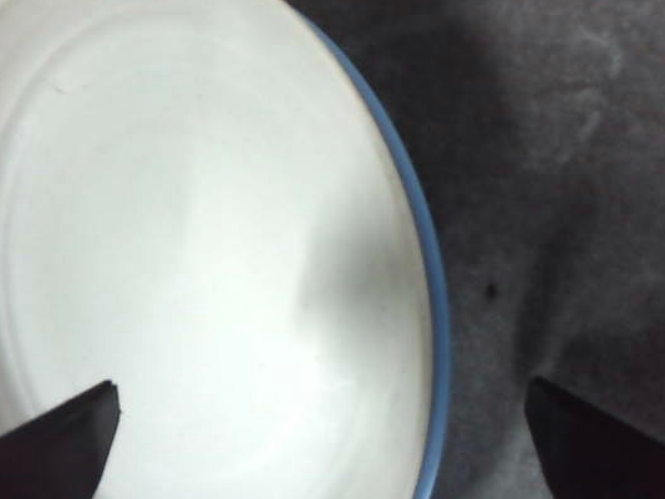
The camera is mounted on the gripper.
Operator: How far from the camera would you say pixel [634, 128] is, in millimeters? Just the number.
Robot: 121
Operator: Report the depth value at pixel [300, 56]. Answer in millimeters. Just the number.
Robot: 139
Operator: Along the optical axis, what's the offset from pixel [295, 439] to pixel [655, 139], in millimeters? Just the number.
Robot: -43
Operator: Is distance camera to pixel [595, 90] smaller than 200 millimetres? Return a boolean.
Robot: true
